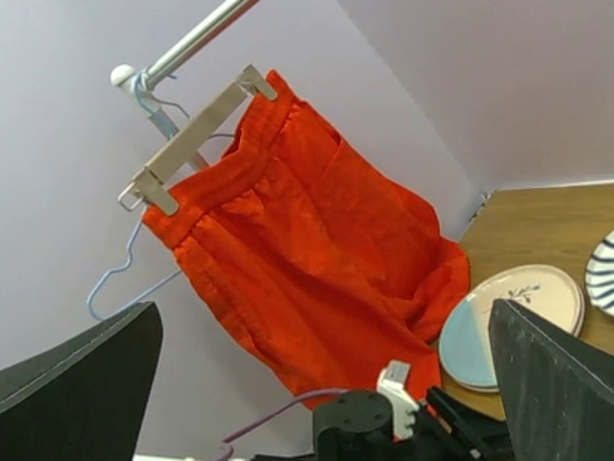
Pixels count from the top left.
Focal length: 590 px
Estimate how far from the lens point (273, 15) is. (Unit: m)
0.940 m
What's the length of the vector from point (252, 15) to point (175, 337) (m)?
0.504 m
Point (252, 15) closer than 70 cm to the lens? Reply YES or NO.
NO
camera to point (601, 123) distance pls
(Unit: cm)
82.2 cm
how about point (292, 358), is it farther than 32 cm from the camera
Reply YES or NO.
YES
